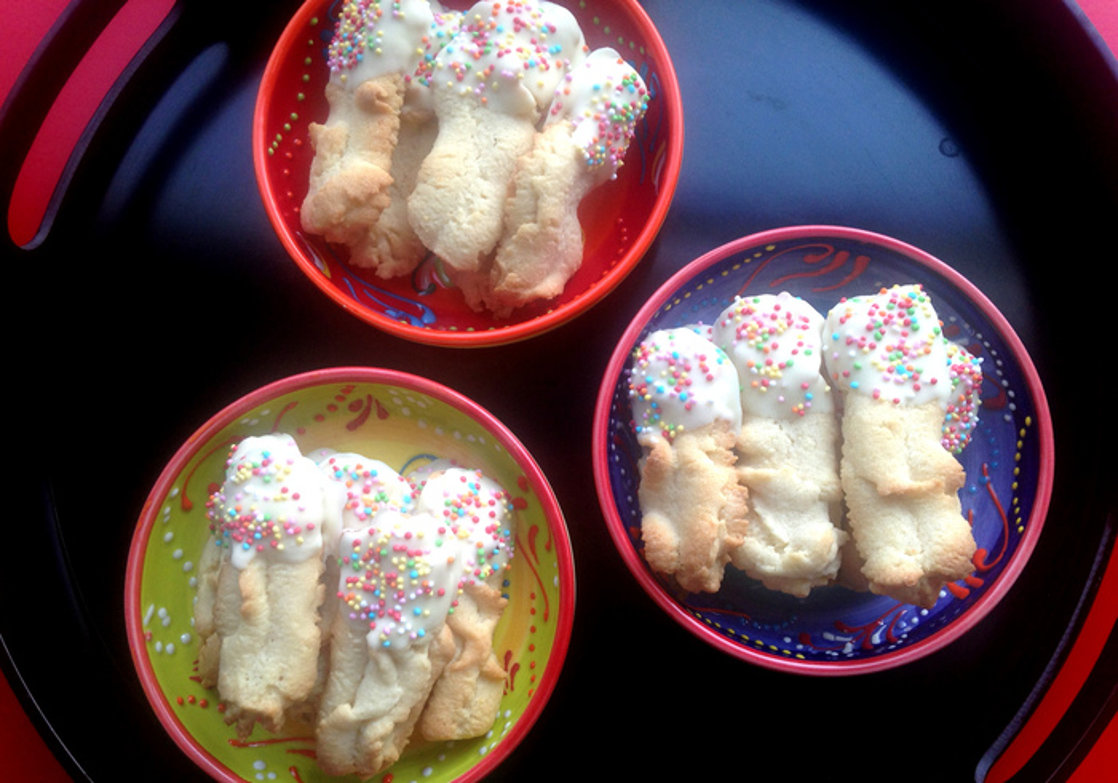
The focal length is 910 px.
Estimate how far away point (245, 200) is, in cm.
26.6
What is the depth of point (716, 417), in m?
0.227
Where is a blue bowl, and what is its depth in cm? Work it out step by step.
Pixel: (987, 459)
Edge pixels: (780, 229), (901, 663)
Apparent span = √((901 − 780)² + (663 − 229)²) = 451 px
Physical span ≈ 12.3 cm
Distance = focal length × physical span ÷ apparent span = 910 × 12.3 ÷ 451 = 24.8 cm
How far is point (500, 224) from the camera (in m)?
0.238
